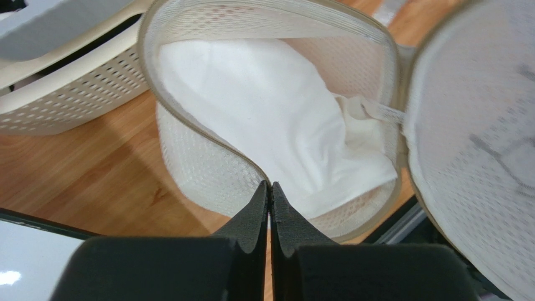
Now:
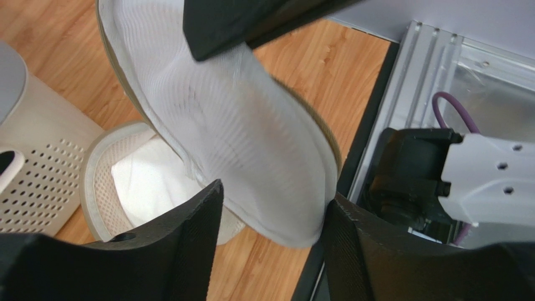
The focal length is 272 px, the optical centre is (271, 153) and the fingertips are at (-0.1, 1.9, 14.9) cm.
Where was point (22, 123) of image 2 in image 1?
out of view
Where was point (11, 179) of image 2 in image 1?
[126, 48]
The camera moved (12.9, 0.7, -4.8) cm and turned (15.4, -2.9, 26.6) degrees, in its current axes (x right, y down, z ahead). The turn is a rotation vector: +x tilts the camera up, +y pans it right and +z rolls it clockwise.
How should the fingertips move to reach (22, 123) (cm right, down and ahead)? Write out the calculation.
In image 1: out of view, so can't triangulate
Estimated depth ≈ 23.8 cm
Right of the camera ≈ -22.1 cm
Down from the camera ≈ -2.6 cm
Offset = (right, down, depth) − fingertips = (-22.1, -2.6, 23.8) − (-0.1, 1.9, 14.9) = (-22.0, -4.5, 8.9) cm
Between the fingers? no
